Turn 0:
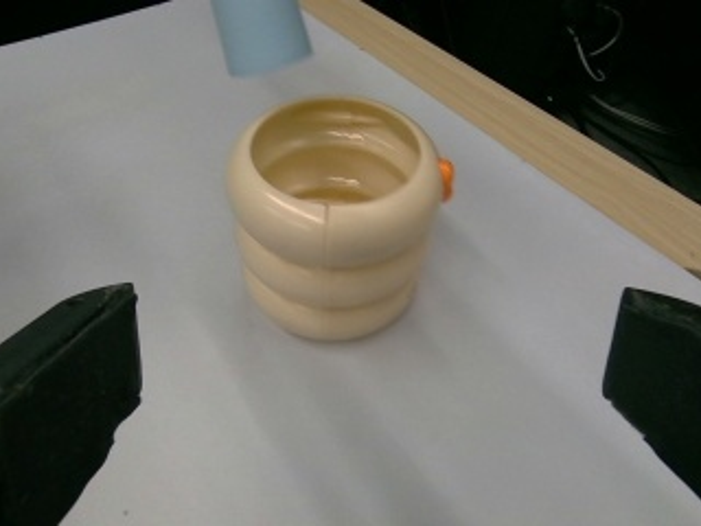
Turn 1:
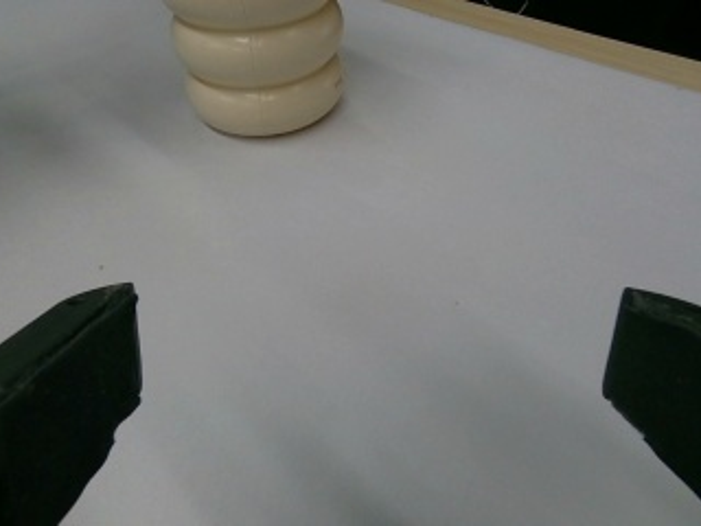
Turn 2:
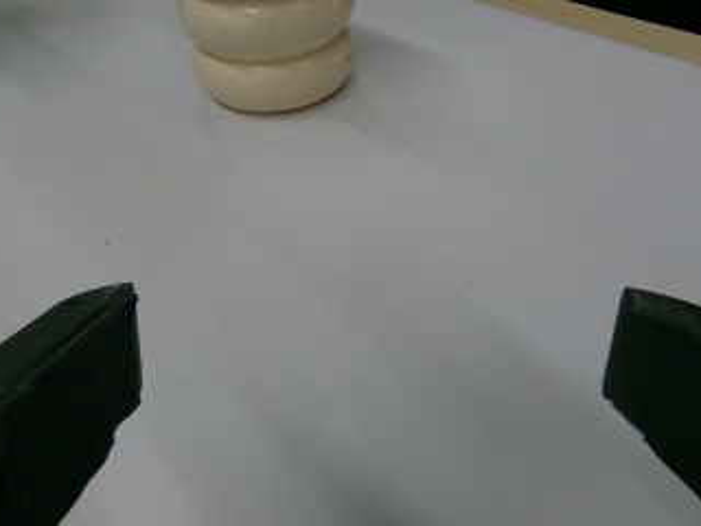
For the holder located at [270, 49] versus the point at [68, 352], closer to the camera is the point at [68, 352].
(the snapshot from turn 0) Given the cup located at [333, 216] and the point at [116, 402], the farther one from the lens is the cup located at [333, 216].
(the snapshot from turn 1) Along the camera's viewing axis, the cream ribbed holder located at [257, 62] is 0.253m out.
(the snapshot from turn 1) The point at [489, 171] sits 0.266m from the camera.
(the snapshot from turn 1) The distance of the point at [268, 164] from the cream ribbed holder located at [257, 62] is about 0.056m.
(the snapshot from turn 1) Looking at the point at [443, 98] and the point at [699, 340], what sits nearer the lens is the point at [699, 340].
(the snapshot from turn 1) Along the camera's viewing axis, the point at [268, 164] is 0.276m out.
